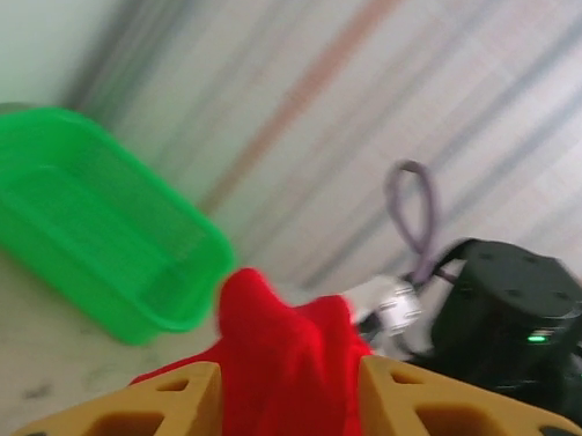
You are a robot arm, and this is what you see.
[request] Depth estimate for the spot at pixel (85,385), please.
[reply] 51.2 cm.
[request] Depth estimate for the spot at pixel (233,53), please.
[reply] 71.3 cm.
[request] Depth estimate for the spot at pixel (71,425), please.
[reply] 6.6 cm.
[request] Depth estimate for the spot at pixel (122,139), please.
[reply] 79.5 cm.
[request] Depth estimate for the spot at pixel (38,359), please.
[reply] 49.6 cm.
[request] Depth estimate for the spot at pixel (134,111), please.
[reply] 77.5 cm.
